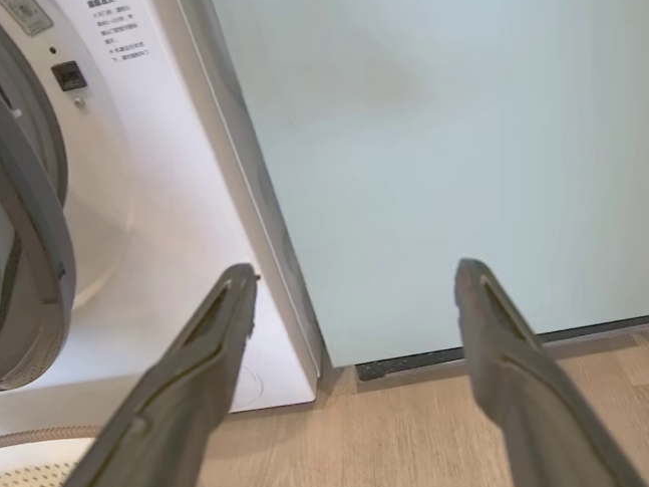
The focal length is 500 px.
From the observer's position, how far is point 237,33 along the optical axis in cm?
37.1

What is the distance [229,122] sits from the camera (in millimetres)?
430

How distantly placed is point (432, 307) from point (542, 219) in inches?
6.09

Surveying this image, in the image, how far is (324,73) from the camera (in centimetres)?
39.2

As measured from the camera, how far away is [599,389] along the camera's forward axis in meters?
0.60

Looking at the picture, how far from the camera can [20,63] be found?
394 millimetres

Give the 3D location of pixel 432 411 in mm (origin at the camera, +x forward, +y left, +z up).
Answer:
(638, -137, -212)

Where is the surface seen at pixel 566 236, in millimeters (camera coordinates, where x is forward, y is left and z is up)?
(498, -250, 6)

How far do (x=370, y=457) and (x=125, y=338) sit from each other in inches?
12.54

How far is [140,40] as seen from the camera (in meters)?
0.36

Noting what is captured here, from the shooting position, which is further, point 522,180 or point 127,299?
point 127,299

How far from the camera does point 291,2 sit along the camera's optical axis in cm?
35.7

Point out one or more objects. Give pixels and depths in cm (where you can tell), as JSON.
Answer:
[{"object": "washing machine door", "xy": [12, 236]}, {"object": "white washing machine", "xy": [163, 236], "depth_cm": 48.7}]

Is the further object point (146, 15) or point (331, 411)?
point (331, 411)

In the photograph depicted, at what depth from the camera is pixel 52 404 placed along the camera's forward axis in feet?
2.18

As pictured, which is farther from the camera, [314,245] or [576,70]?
[314,245]

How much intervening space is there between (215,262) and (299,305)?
5.03 inches

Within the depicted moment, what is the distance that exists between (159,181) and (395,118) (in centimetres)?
21.8
